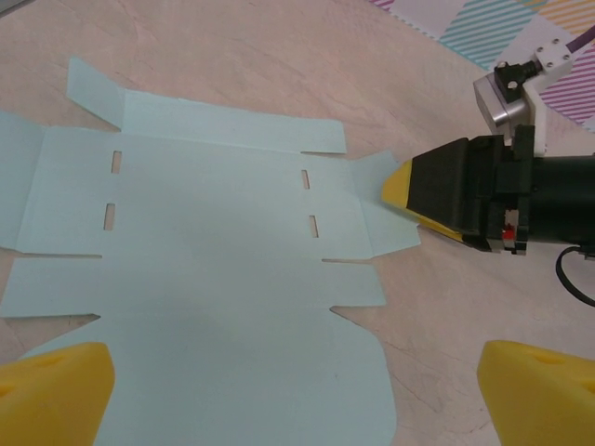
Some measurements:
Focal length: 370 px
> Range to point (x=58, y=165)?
24.4 cm
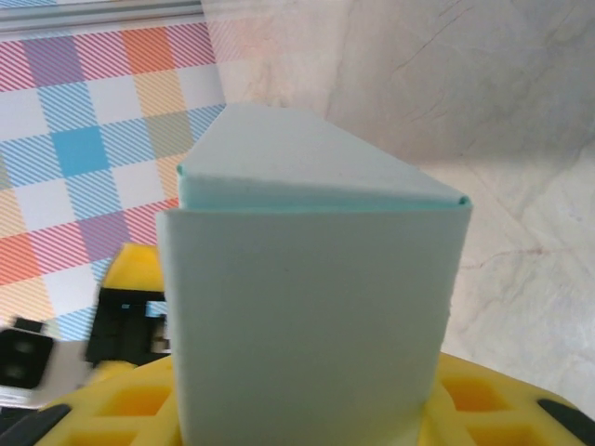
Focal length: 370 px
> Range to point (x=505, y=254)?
17.4 cm
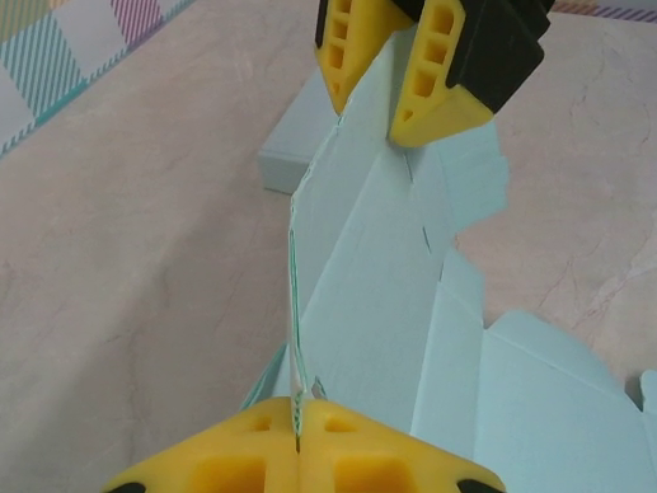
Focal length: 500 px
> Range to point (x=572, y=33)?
59.9 cm
